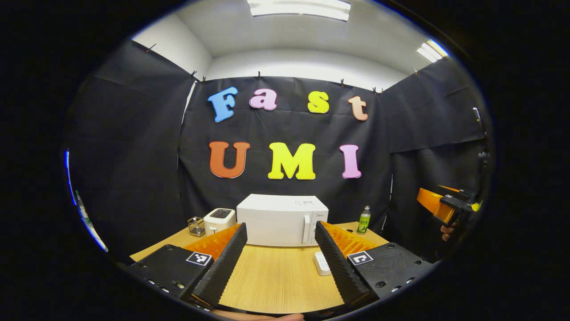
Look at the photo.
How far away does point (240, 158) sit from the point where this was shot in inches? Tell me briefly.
Its depth is about 37.7 in.
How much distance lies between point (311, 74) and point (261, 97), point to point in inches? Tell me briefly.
Around 23.6 in, point to point.
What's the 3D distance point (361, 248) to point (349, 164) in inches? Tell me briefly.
Best guess: 39.5 in.
